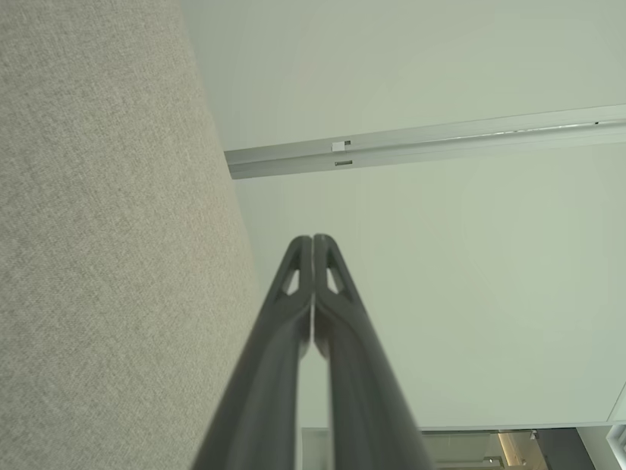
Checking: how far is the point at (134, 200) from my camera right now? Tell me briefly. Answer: The point at (134, 200) sits 22.9 cm from the camera.
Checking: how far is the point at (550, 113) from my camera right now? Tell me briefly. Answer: The point at (550, 113) sits 64.8 cm from the camera.
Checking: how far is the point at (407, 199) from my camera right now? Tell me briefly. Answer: The point at (407, 199) sits 77.4 cm from the camera.
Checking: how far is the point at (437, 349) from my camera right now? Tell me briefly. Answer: The point at (437, 349) sits 100.7 cm from the camera.
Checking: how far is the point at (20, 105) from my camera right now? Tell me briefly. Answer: The point at (20, 105) sits 15.2 cm from the camera.
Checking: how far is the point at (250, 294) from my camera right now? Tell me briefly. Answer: The point at (250, 294) sits 44.7 cm from the camera.
